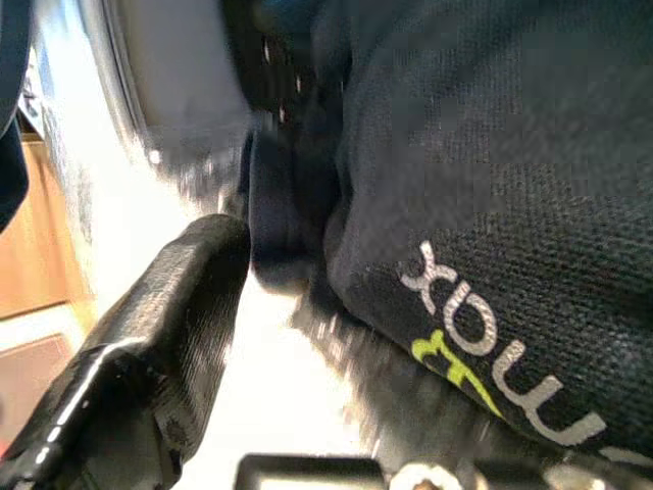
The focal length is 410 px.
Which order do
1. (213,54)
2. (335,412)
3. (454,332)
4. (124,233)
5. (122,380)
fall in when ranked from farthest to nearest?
(213,54) → (124,233) → (335,412) → (454,332) → (122,380)

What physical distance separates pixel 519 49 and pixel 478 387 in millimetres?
62

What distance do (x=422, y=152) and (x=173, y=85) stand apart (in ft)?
0.769

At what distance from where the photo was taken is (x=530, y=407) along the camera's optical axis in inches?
2.77

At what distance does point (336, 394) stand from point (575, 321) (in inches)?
2.70

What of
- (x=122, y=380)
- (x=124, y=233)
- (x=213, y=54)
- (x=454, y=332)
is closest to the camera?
(x=122, y=380)

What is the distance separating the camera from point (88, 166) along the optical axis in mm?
252

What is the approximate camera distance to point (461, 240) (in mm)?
72

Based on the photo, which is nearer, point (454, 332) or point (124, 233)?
point (454, 332)

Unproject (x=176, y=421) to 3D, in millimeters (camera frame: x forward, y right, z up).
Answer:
(63, -23, -28)

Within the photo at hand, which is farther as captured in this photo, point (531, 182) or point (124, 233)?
point (124, 233)

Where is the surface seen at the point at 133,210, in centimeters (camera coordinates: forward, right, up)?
(21.9, -10.3, 1.6)

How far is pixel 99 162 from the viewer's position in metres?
0.243

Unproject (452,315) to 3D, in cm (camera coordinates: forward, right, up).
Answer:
(7.5, 2.3, -1.4)

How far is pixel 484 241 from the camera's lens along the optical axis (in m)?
0.069

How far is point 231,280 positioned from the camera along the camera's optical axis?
0.275 ft

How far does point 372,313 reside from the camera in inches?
3.85

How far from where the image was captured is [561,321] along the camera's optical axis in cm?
6.2

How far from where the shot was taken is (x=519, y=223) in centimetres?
6.5

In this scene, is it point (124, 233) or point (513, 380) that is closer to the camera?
point (513, 380)

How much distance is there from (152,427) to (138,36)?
0.840 ft

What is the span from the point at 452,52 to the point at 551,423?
0.231ft

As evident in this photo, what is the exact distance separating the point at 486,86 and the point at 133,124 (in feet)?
0.760
